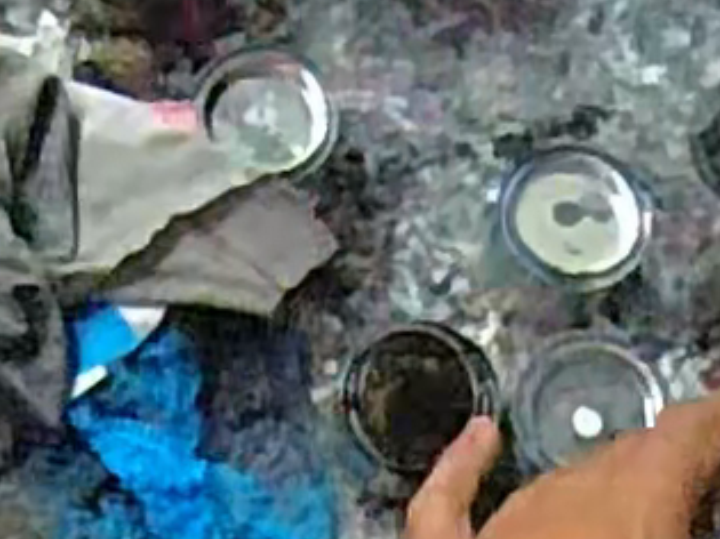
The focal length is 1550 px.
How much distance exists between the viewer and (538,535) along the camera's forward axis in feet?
1.35

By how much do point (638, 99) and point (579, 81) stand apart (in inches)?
1.28

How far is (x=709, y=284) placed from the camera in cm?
81.2

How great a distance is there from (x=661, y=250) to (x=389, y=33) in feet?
0.61

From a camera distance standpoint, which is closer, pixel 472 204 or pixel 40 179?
pixel 40 179

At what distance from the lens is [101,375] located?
2.399 ft

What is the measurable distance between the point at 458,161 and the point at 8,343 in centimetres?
26.0

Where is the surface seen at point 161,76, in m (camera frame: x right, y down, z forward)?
(-0.107, -0.104, 0.825)

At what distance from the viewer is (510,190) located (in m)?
0.76

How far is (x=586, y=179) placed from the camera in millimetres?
762

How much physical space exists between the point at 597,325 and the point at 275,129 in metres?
0.20

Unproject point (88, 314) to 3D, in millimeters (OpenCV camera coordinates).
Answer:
(-129, 21, 728)

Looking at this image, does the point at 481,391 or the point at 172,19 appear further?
the point at 172,19

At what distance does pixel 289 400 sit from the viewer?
77.5 cm

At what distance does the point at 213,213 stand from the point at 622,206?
0.650 ft

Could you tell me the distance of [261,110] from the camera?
755 mm

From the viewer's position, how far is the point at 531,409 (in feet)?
2.35

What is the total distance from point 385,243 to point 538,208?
9.2cm

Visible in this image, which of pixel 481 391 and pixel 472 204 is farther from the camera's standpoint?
pixel 472 204

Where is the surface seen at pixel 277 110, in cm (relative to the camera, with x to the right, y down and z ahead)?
(-4.0, -7.8, 75.5)

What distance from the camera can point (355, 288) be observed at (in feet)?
2.62
